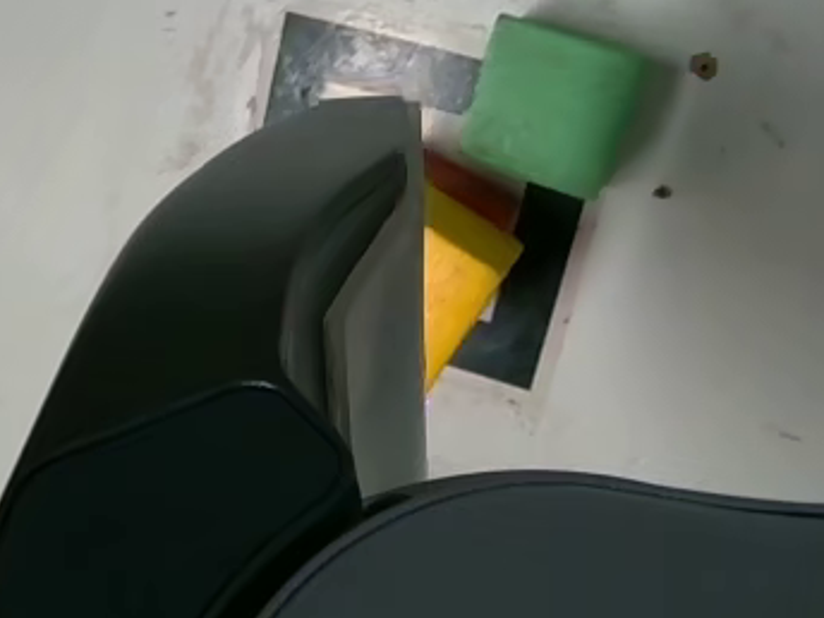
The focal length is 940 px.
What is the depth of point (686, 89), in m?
0.270
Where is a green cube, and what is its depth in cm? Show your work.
Location: (556, 92)
Edge pixels: (478, 84), (627, 130)
Apparent span = sqrt((627 - 478)^2 + (130 - 84)^2) = 156 px
Physical span ≈ 4.0 cm
Depth = focal length * physical span / apparent span = 940 * 4.0 / 156 = 24.1 cm
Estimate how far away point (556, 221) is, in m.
0.287
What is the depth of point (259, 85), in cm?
30.6
